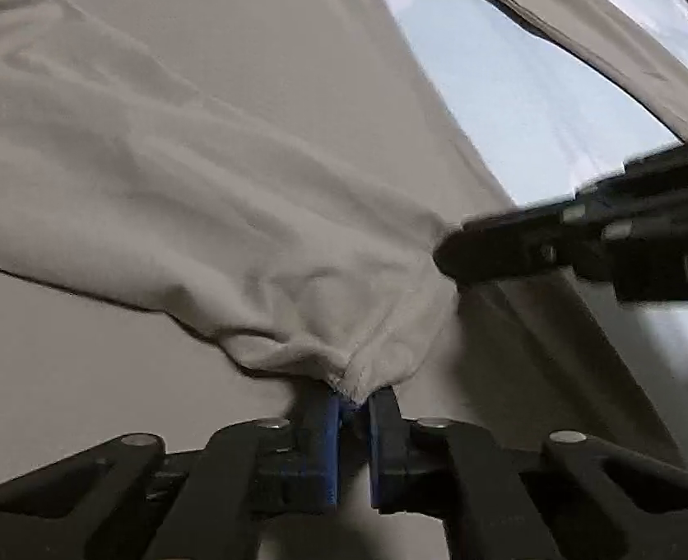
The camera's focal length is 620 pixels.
> What is the depth value of the spot at column 569, row 259? I need it in m.
0.159 meters
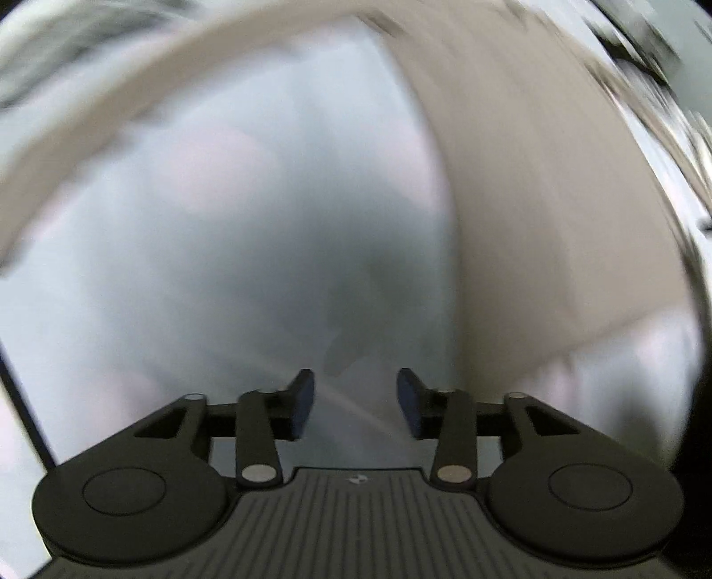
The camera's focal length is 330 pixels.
> What is the depth value of the spot at column 160, row 261? I need it in m.
0.173 meters
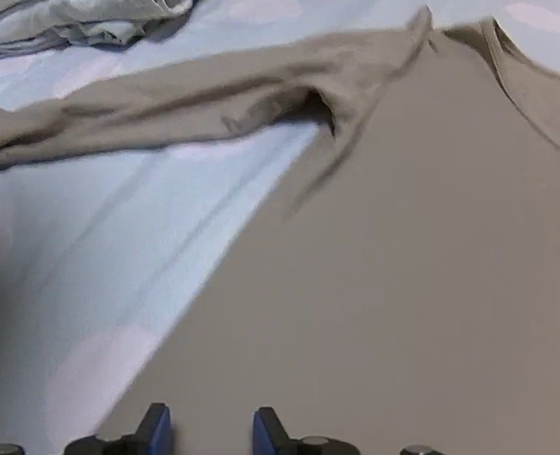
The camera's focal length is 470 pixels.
> What is the depth value of the spot at column 456, row 406? I need it in m.
0.169 meters
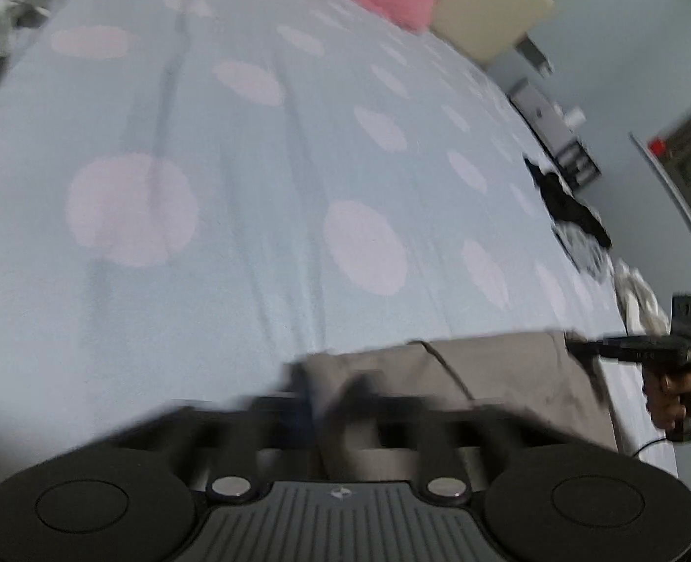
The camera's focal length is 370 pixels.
> What is the depth value of the spot at column 190, row 36? I need it in m.
0.265 meters
